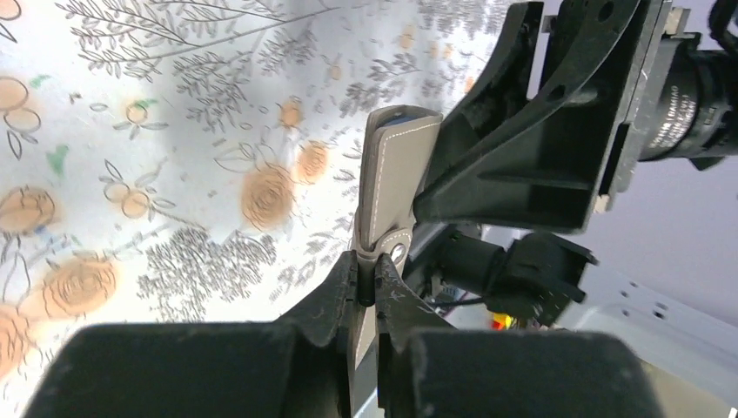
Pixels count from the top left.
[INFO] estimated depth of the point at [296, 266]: 0.27 m
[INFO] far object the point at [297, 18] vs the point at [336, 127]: the point at [336, 127]
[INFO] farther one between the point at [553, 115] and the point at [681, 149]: the point at [681, 149]
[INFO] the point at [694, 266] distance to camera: 0.57 m
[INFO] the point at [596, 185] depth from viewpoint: 0.16 m
